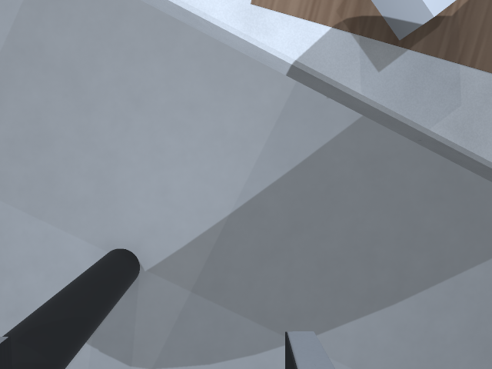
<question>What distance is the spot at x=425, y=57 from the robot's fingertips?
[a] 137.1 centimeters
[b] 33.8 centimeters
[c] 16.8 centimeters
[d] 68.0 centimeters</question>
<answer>c</answer>
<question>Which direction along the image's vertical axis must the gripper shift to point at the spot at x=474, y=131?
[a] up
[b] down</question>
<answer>a</answer>
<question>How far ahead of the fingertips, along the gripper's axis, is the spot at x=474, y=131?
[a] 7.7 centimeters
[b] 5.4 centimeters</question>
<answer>b</answer>
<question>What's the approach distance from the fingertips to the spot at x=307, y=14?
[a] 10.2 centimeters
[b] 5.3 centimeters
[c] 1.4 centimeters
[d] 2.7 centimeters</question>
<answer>b</answer>
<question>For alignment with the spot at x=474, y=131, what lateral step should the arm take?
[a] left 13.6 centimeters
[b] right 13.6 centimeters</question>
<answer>b</answer>
